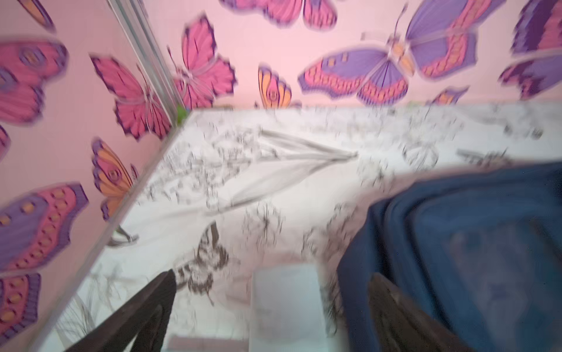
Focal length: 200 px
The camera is twenty-three centimetres above the work surface.
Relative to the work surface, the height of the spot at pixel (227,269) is zero centimetres.
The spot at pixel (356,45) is nine centimetres above the work surface.
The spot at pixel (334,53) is eight centimetres above the work surface.
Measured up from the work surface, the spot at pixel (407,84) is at two centimetres.
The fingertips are twelve centimetres off the work surface.
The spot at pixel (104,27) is sixteen centimetres above the work surface.
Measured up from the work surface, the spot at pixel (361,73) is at four centimetres.
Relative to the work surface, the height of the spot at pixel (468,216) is six centimetres.
